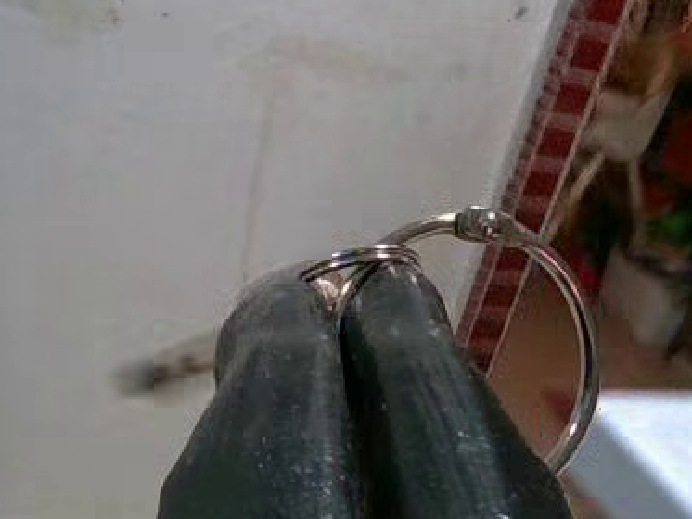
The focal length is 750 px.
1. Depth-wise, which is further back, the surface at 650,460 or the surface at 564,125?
the surface at 564,125
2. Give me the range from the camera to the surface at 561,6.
0.87 m
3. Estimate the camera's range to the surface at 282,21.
0.81 m
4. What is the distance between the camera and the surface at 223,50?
0.81 m
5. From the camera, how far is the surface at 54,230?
0.82 m
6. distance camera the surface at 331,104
0.86 m
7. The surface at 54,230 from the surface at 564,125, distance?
0.60 m
